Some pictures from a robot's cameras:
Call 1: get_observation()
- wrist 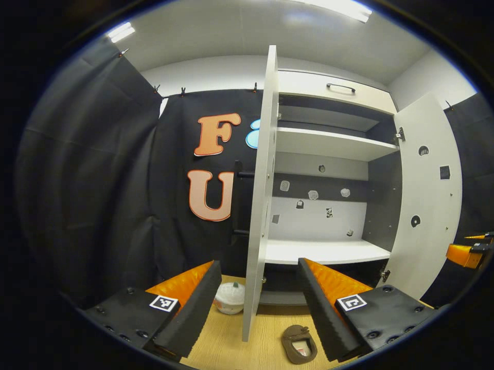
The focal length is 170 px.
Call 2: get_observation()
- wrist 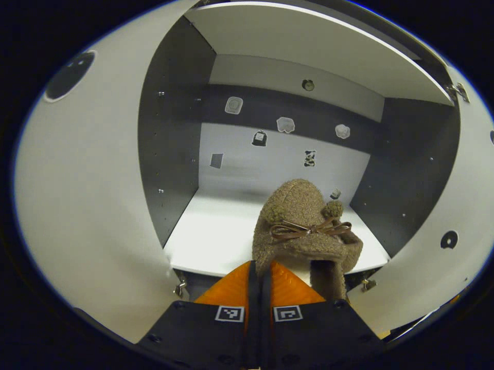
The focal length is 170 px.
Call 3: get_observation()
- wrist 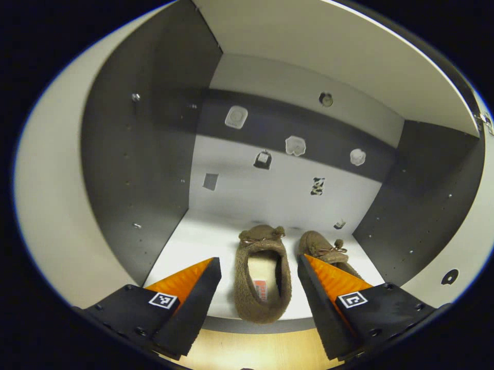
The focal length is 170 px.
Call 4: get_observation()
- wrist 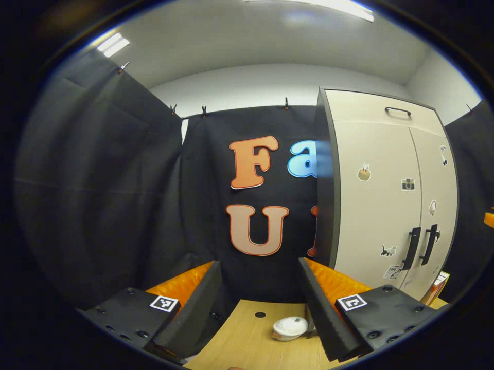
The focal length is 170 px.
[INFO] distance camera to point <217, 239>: 90 cm
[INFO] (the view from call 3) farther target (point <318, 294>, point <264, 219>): point <264, 219>
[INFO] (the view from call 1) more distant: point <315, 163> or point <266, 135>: point <315, 163>
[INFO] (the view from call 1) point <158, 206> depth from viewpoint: 107 cm
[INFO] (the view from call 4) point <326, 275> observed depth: 10 cm
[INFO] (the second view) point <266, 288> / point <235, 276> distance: 3 cm
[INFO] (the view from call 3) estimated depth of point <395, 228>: 29 cm
